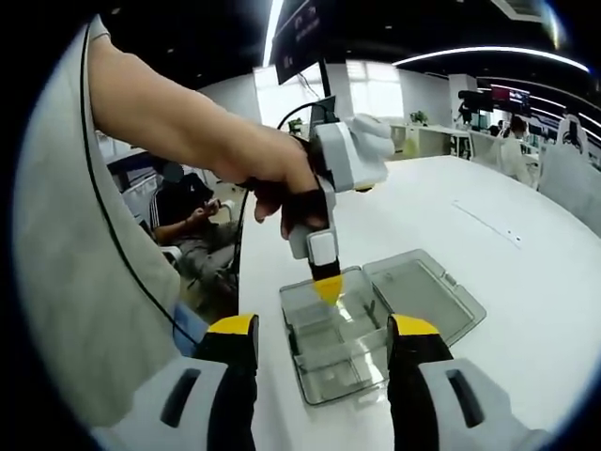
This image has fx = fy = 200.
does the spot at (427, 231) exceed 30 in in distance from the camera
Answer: No
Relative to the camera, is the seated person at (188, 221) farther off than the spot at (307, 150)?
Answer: Yes
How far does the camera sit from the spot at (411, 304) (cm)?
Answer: ~23.0 cm
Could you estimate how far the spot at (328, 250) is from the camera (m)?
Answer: ~0.170 m
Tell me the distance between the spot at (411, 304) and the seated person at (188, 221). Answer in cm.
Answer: ~112.6 cm
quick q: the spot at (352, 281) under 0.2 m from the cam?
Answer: No
